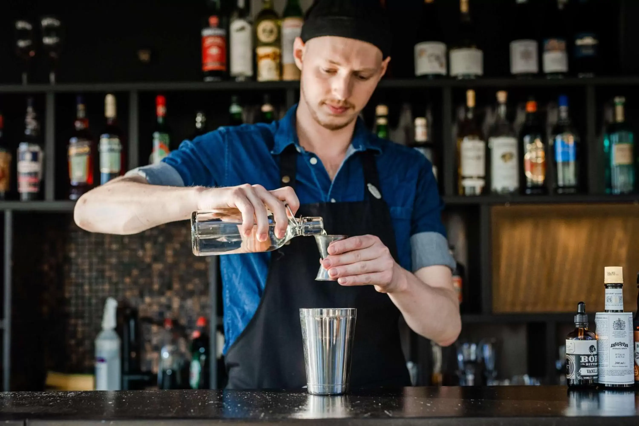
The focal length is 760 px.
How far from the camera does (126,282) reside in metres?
2.75

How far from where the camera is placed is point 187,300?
273 cm

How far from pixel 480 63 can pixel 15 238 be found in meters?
1.66

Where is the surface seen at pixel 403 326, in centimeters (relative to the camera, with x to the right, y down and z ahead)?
(29, 40, 266)

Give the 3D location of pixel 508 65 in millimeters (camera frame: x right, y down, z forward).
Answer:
(688, -536, 2750)

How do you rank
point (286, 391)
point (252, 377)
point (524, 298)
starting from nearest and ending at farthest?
point (286, 391) < point (252, 377) < point (524, 298)

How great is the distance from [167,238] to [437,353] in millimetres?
1045

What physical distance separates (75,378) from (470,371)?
1.34m

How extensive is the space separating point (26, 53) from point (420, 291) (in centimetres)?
176

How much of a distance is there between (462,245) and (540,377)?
52cm

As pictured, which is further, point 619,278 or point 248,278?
point 248,278

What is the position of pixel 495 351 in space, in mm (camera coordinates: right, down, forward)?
(625, 493, 2688)

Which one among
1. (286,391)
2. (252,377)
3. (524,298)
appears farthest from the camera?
(524,298)

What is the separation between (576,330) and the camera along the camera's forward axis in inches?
50.4

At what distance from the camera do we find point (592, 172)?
8.43ft

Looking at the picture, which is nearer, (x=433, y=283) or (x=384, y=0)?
(x=433, y=283)

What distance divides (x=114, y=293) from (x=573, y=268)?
1.61 meters

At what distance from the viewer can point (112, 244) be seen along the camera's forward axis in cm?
276

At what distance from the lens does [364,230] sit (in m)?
1.77

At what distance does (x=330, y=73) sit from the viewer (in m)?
1.75

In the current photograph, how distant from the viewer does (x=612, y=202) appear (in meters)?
2.50

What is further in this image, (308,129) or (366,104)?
(366,104)

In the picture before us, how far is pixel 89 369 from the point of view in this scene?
2.72 metres
